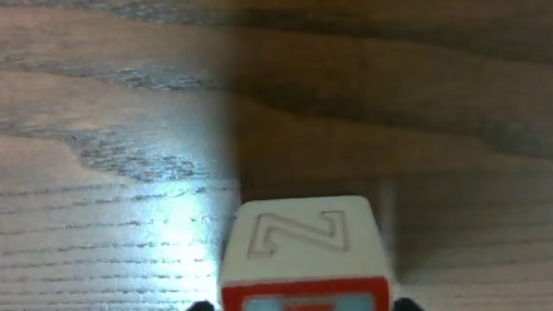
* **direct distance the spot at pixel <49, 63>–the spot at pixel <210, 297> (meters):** 0.067
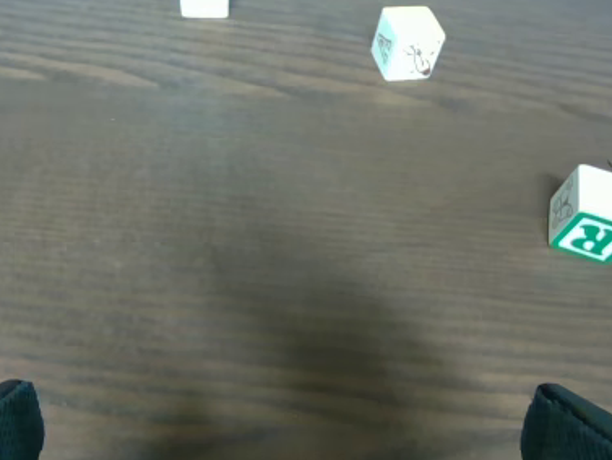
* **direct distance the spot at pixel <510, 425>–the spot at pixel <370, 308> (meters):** 0.070
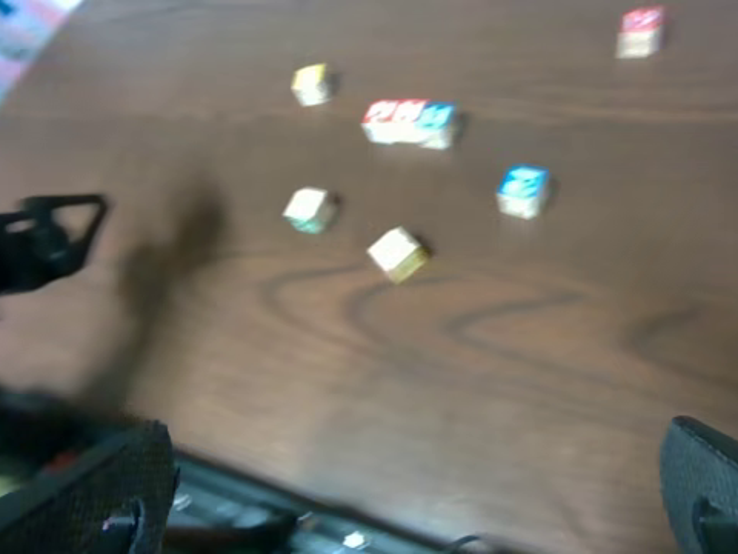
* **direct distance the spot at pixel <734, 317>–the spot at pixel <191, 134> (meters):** 0.628
